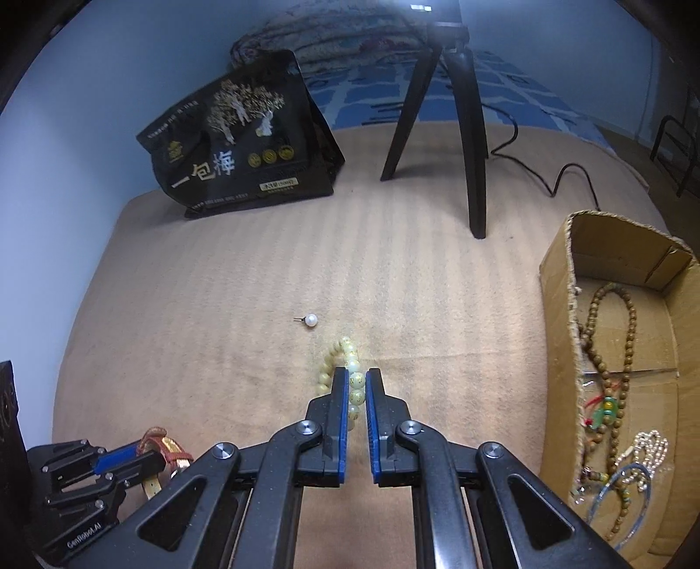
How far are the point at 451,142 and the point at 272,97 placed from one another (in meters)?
0.219

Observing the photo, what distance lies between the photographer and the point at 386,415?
3.21 inches

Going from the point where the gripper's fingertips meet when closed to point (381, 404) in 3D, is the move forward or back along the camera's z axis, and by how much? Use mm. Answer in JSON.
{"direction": "back", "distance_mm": 41}

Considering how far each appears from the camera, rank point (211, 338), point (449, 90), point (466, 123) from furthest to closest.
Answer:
point (449, 90)
point (211, 338)
point (466, 123)

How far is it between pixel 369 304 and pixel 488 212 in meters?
0.144

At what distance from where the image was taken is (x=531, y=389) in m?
0.138

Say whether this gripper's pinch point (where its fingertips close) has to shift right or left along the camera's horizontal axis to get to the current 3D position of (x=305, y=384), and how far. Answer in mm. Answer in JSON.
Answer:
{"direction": "left", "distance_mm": 33}

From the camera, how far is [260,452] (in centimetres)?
6.8

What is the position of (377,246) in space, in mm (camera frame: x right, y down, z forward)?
(21, -48, 221)

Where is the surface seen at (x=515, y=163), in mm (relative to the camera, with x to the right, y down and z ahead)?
(190, -164, 239)

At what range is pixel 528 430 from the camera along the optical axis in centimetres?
12.6

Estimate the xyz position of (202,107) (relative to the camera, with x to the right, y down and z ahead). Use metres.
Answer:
(-0.160, -0.210, 0.196)

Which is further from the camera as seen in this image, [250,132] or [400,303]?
[250,132]

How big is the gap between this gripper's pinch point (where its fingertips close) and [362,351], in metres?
0.051

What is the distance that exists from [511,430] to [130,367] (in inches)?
14.26

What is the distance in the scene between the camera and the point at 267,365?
0.190 m

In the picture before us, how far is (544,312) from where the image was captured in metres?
0.154

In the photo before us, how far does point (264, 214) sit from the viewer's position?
0.280 m

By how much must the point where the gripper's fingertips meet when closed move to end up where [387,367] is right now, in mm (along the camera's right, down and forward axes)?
(22, 4, 41)

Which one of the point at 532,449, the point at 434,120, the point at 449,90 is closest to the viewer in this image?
the point at 532,449

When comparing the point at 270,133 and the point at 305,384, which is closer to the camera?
the point at 305,384

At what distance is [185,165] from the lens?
25.8 cm

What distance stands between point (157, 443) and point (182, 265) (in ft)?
0.711

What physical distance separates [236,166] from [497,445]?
0.326 meters

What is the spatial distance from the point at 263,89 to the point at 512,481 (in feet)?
1.010

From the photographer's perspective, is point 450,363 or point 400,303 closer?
point 450,363

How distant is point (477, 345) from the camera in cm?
16.3
